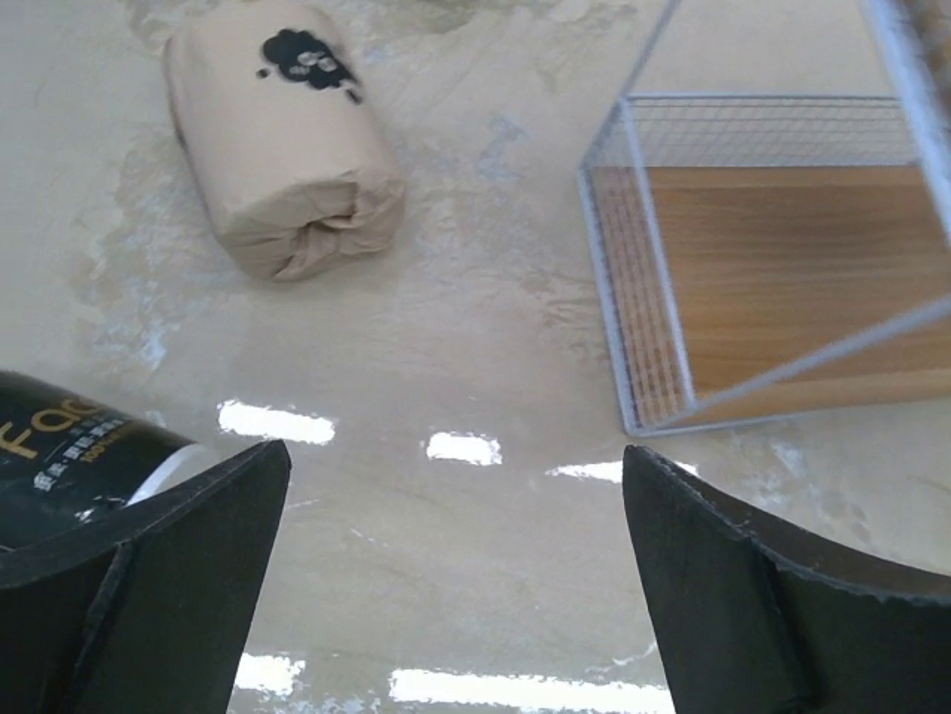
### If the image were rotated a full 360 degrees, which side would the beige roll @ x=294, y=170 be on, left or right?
left

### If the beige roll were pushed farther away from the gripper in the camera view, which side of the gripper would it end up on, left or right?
left

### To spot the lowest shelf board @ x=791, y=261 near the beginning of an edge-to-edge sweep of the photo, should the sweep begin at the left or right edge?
right

